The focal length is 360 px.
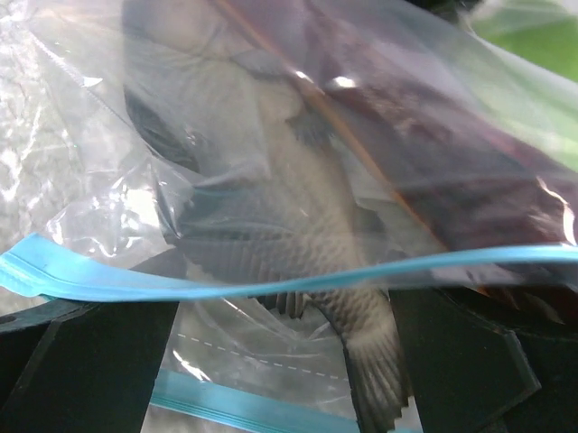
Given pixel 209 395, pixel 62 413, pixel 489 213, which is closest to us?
pixel 62 413

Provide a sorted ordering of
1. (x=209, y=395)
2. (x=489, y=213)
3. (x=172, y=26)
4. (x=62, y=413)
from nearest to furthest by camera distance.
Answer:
(x=62, y=413) < (x=489, y=213) < (x=209, y=395) < (x=172, y=26)

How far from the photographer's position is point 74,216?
158 millimetres

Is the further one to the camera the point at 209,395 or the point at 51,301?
the point at 209,395

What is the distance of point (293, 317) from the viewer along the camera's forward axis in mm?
138

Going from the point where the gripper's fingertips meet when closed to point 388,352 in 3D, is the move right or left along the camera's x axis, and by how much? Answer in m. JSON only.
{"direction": "right", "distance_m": 0.037}

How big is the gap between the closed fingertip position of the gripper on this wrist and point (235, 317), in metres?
0.033

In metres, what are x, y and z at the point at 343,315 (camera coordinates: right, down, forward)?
(0.017, 0.035, 0.124)

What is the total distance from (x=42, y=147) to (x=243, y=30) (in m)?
0.109

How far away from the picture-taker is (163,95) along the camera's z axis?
0.540 ft

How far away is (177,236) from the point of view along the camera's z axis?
14.5 centimetres

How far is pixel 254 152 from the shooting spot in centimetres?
15.1

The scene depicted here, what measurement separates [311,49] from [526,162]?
0.102 metres

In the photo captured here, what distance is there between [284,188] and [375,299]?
0.055 meters

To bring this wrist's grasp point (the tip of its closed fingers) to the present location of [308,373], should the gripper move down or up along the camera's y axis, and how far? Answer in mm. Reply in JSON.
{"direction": "down", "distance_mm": 47}

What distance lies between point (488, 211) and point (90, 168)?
0.168 meters

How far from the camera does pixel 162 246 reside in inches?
5.92

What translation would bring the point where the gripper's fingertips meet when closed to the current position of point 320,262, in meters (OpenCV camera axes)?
(0.014, -0.001, -0.021)

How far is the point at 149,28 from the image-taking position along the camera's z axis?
171 mm

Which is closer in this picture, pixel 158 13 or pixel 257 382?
pixel 257 382

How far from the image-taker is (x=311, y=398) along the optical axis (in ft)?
0.475

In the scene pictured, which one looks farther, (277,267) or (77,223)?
(77,223)

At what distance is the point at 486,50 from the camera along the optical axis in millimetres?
157

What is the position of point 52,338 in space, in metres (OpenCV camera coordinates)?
(-0.049, 0.025, 0.071)

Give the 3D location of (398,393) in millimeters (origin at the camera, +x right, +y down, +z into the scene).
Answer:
(34, 59, 116)

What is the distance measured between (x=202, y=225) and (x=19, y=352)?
0.085 metres

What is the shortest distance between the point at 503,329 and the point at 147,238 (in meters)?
0.134
